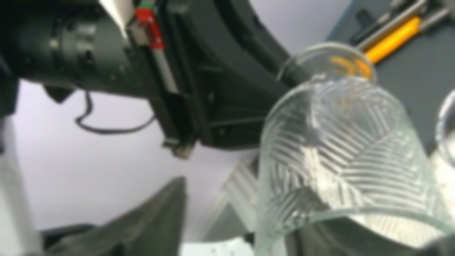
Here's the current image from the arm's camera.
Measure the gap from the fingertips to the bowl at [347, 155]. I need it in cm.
5.8 cm.
